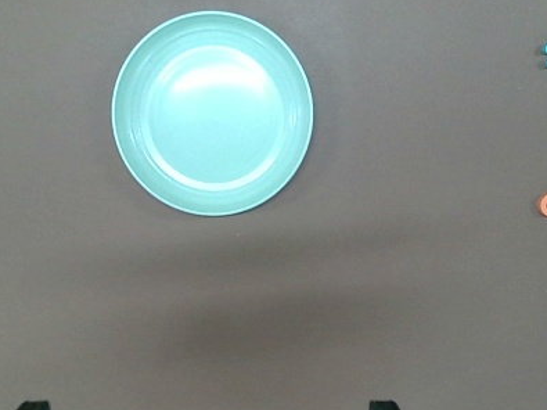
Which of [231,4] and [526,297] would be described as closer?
[231,4]

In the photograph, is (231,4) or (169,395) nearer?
(231,4)

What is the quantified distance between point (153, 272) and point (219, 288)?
7.3 cm

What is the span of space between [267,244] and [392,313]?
154 millimetres

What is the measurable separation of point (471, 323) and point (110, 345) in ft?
1.285

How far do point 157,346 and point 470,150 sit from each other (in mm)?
390

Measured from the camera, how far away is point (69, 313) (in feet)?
1.865

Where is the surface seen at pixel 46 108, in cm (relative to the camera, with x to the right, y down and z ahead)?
(-23.2, -9.8, 53.6)

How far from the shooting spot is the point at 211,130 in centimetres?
54.1

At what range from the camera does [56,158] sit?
544mm

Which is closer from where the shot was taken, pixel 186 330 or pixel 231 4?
pixel 231 4

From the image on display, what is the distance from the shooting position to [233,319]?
1.889ft

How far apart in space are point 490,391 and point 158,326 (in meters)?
0.371

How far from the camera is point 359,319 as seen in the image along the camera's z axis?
580mm

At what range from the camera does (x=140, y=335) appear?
57.5 centimetres

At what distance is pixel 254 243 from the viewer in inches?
22.22

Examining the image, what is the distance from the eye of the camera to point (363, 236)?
22.35 inches

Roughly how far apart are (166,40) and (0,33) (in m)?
0.171

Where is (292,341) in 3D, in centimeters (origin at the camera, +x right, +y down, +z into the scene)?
(2.0, 14.8, 58.1)

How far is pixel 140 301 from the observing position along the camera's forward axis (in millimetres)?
569

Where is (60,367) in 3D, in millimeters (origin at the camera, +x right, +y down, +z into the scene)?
(-236, 180, 577)
